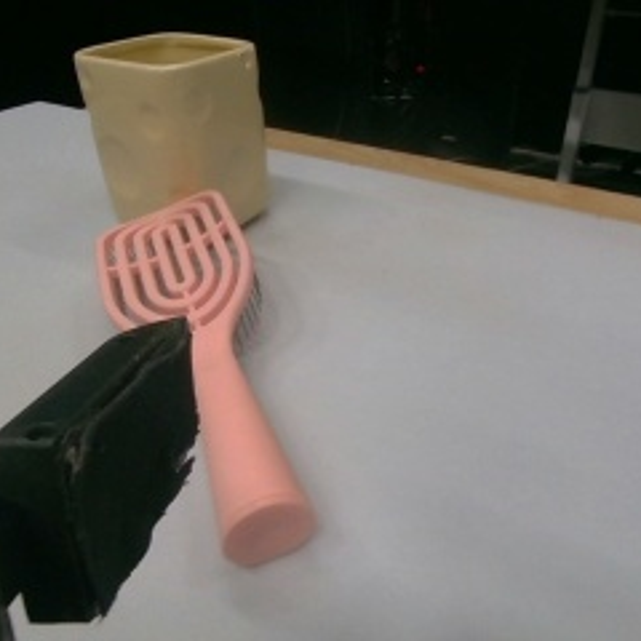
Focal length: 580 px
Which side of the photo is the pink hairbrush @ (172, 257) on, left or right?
left
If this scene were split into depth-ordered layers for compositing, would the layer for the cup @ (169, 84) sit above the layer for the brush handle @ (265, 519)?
no
